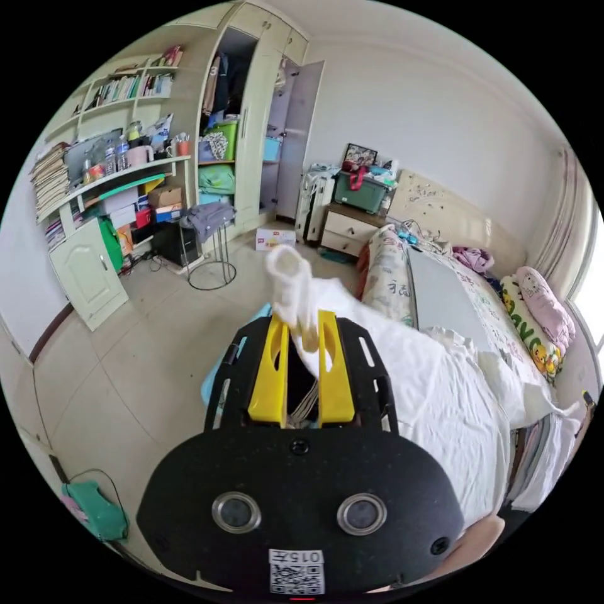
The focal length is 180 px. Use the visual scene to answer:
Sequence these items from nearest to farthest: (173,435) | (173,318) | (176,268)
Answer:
(173,435) → (173,318) → (176,268)

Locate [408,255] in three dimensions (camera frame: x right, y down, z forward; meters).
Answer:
(0.738, -0.371, 1.094)

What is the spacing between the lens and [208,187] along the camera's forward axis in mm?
1227

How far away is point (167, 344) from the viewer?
2.918 ft

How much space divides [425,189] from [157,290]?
280.7 centimetres

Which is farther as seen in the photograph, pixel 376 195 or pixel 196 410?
pixel 376 195

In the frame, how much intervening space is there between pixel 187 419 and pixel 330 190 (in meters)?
2.126

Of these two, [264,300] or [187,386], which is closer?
[187,386]

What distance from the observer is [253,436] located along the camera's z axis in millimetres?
47

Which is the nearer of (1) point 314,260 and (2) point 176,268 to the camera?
(2) point 176,268

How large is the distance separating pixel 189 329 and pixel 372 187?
200.2 cm

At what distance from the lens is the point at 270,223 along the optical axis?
233.2 centimetres

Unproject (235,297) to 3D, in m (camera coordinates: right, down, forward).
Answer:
(-0.501, -0.071, 1.243)

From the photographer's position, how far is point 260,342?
9.3 cm

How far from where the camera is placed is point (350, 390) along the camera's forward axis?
0.069 metres

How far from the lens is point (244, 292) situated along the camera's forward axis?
1295 millimetres

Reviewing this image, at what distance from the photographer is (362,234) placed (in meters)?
1.540

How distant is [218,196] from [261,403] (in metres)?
1.903

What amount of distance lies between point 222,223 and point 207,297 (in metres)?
0.551

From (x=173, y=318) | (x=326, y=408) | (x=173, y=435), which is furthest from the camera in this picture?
(x=173, y=318)

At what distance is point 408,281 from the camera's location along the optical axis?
2.678 feet

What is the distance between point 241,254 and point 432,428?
6.022 feet

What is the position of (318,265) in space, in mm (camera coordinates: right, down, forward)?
(147, -413, 1715)
